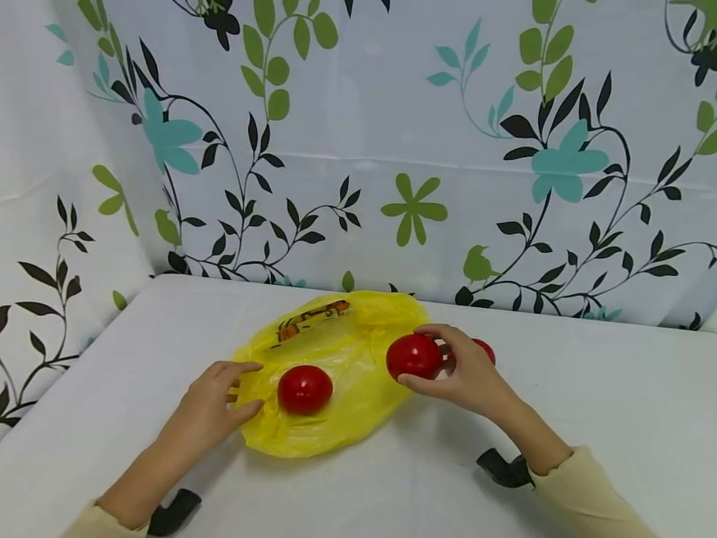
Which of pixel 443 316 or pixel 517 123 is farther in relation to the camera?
pixel 443 316

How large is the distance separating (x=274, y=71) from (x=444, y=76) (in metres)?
0.21

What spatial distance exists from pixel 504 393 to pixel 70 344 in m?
0.56

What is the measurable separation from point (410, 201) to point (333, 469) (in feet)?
1.36

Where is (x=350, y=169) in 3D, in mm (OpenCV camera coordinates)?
(-11, -160, 578)

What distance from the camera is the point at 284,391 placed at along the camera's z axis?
1.600 feet

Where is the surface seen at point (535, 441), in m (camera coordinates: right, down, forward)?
(0.168, 0.182, 0.370)

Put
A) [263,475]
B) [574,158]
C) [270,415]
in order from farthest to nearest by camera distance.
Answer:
[574,158]
[270,415]
[263,475]

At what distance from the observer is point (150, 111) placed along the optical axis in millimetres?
546

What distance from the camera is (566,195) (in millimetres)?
577

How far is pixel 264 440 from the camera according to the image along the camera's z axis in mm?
417

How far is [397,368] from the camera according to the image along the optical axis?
45.7cm

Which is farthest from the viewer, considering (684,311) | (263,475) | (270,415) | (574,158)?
(684,311)

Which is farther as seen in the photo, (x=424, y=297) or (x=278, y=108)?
(x=424, y=297)

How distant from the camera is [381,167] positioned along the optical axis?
1.890 ft

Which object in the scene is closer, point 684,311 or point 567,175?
point 567,175

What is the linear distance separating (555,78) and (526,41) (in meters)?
0.06

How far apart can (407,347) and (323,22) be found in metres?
0.43

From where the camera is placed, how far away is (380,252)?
0.67m

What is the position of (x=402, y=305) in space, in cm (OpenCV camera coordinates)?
(6.7, 6.1, 59.4)

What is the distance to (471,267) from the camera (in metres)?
0.67

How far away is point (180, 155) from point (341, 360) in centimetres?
40.4

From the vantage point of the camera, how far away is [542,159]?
546mm
